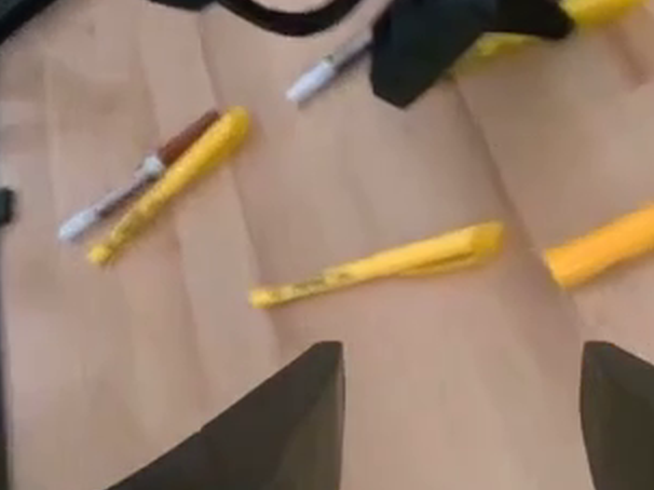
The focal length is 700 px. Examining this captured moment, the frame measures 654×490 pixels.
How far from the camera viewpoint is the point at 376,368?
323 millimetres

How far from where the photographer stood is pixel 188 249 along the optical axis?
412 mm

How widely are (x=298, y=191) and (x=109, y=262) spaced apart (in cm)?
13.9

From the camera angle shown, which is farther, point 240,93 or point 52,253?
point 52,253

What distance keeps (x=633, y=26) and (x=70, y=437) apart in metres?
0.370

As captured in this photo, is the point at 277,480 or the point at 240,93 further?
the point at 240,93

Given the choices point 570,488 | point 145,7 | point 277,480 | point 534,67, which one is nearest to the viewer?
point 277,480

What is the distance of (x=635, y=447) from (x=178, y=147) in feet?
1.257

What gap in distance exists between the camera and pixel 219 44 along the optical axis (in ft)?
1.503

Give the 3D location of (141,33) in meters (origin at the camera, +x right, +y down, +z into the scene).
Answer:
(-0.128, -0.148, 0.507)

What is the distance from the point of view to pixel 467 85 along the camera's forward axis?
0.348 meters

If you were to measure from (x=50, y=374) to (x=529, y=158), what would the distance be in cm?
31.0

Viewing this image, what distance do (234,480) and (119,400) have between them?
14.19 inches

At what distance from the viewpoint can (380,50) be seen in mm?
266

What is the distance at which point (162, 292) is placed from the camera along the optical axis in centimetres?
41.2

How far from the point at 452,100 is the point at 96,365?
254 millimetres

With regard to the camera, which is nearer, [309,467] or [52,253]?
[309,467]

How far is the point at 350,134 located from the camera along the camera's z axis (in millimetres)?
377

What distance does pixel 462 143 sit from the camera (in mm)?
338

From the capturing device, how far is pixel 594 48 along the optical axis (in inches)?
12.47

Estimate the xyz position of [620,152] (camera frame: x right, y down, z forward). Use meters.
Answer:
(0.129, -0.041, 0.294)

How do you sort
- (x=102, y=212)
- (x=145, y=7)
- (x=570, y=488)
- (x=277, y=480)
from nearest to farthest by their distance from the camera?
(x=277, y=480) → (x=570, y=488) → (x=102, y=212) → (x=145, y=7)

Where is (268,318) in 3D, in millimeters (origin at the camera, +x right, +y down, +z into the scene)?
(-29, 38, 366)
